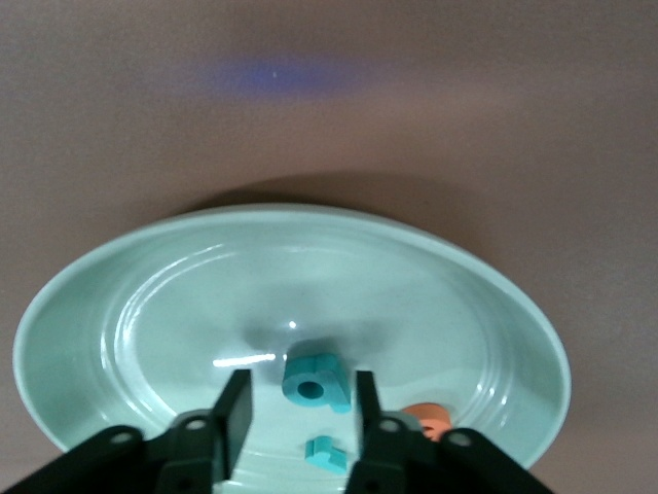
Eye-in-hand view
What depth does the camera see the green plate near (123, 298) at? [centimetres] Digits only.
13.7
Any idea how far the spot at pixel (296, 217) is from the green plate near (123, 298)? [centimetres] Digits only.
8.1
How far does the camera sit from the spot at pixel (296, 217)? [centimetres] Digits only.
9.4
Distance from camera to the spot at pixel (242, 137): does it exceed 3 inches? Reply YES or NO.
YES
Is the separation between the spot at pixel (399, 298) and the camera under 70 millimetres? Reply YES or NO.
NO
